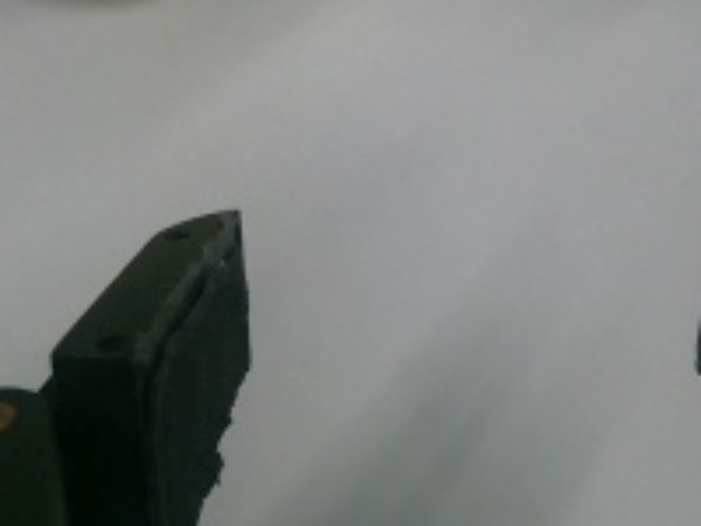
Input: camera distance: pixel (71, 408) less than pixel (127, 82)?
a: Yes b: No
Output: a
Input: How much is the distance from pixel (134, 338) to pixel (71, 408) (inches)?
Output: 0.3 inches
Input: What depth does the camera see pixel (22, 429) at?
a: 2.8 inches b: 5.7 inches c: 4.0 inches d: 1.9 inches
Output: a
